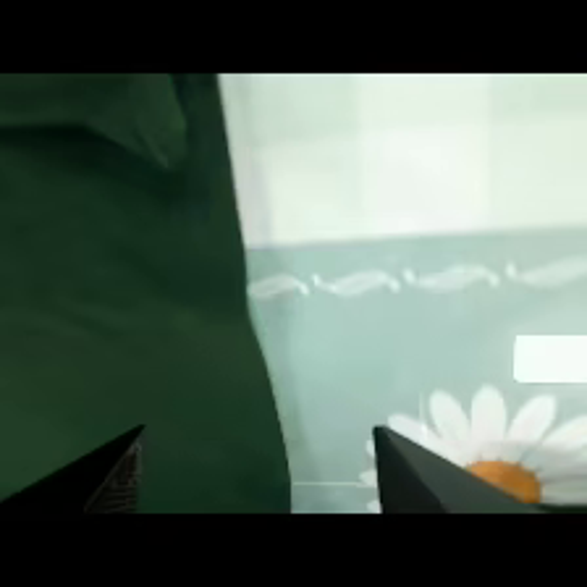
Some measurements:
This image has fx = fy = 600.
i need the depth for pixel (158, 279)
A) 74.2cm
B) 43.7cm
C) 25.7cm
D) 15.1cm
C) 25.7cm
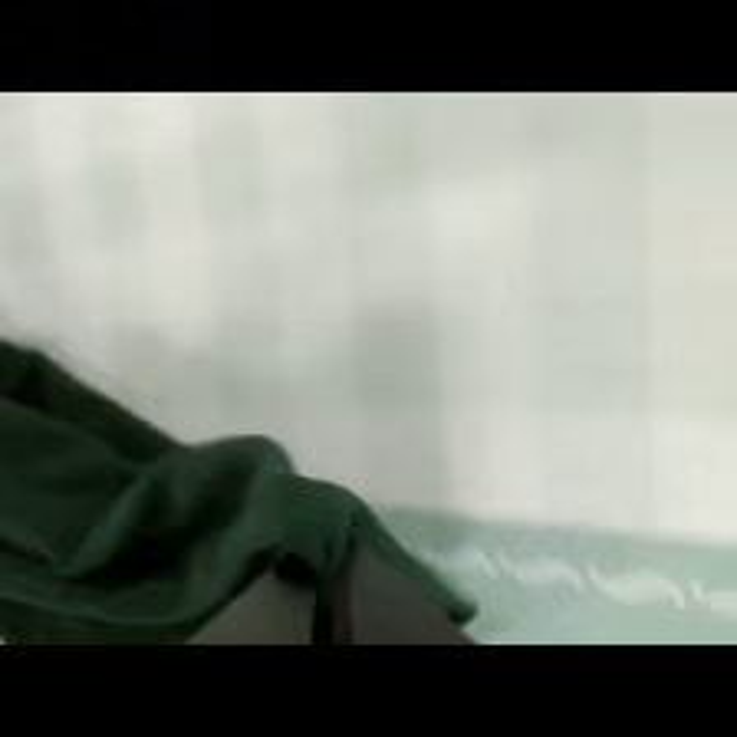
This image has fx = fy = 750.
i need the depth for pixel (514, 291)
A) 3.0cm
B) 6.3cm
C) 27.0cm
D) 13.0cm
C) 27.0cm
